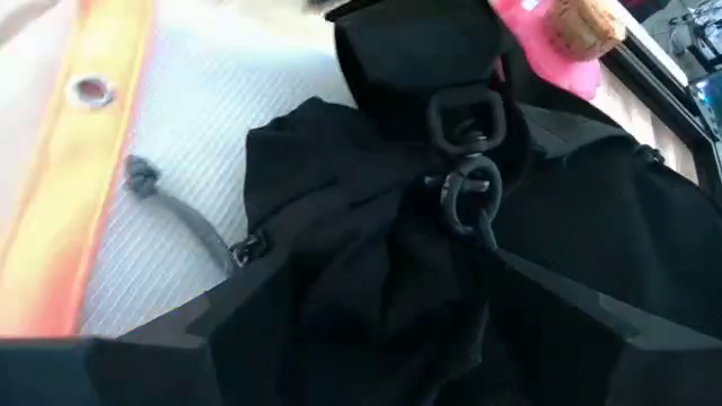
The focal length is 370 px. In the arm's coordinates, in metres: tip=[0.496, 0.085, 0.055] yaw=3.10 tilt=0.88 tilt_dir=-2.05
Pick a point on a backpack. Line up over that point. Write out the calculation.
Backpack: at (372, 259)
Going straight down, the gripper lands at: (388, 268)
Gap right in the picture ≈ -0.005 m
Gap up in the picture ≈ 0.002 m
Picture right, in the arm's axes = (cos(yaw), sin(yaw)) = (cos(3.10), sin(3.10)) = (-0.999, 0.042)
Picture up, in the arm's axes = (-sin(yaw), cos(yaw)) = (-0.042, -0.999)
Move = gap right × picture right + gap up × picture up = -0.005 × (-0.999, 0.042) + 0.002 × (-0.042, -0.999) = (0.005, -0.002) m
Goal = tip + move = (0.496, 0.085) + (0.005, -0.002) = (0.501, 0.083) m
Length of the move = √(0.005² + (-0.002)²) = 0.005 m
Lined up already (within 0.02 m)? 0.005 < 0.02, so yes
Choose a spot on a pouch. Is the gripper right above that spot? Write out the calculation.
Pouch: at (113, 124)
Going straight down, the gripper lands at: (388, 268)
Gap right in the picture ≈ -0.090 m
Gap up in the picture ≈ 0.057 m
Picture right, in the arm's axes = (cos(yaw), sin(yaw)) = (cos(3.10), sin(3.10)) = (-0.999, 0.042)
Picture up, in the arm's axes = (-sin(yaw), cos(yaw)) = (-0.042, -0.999)
Move = gap right × picture right + gap up × picture up = -0.090 × (-0.999, 0.042) + 0.057 × (-0.042, -0.999) = (0.088, -0.061) m
Goal = tip + move = (0.496, 0.085) + (0.088, -0.061) = (0.584, 0.024) m
Length of the move = √(0.088² + (-0.061)²) = 0.107 m
Lined up (within 0.02 m)? 0.107 ≥ 0.02, so no
